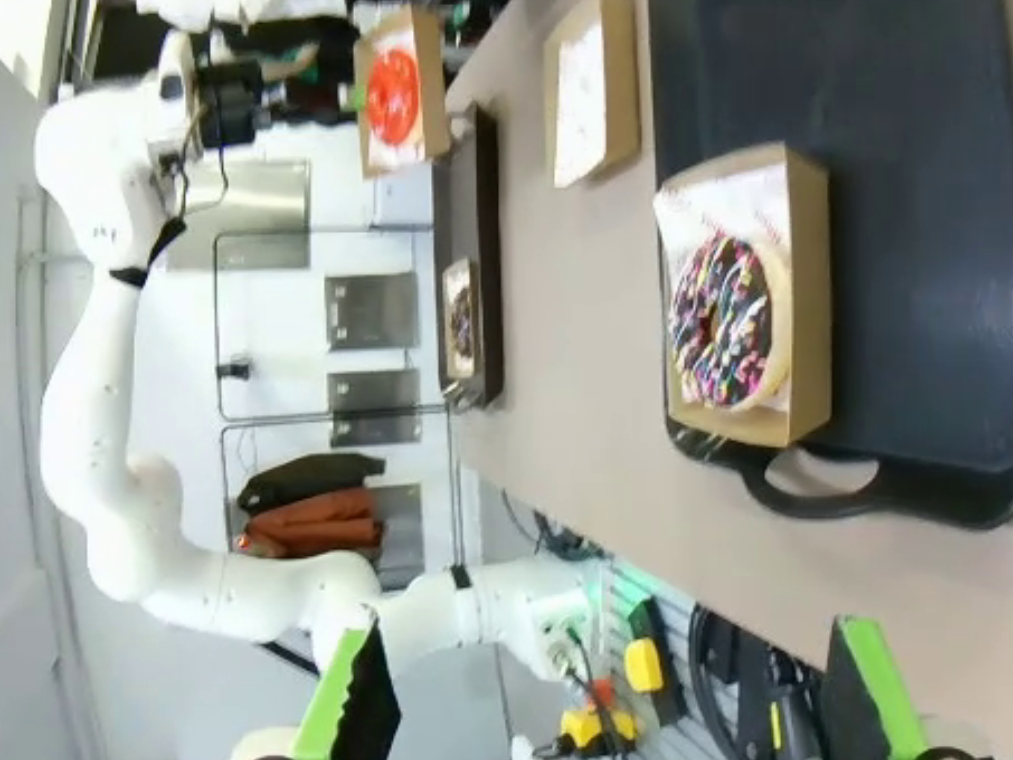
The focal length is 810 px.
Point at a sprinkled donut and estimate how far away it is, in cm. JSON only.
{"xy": [730, 318], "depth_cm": 41.3}
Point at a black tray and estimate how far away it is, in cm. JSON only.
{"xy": [828, 12], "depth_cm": 36.9}
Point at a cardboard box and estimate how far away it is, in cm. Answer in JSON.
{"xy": [763, 425], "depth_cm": 40.7}
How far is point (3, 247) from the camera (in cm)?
301.4
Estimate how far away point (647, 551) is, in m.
0.635
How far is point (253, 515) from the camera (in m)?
3.884
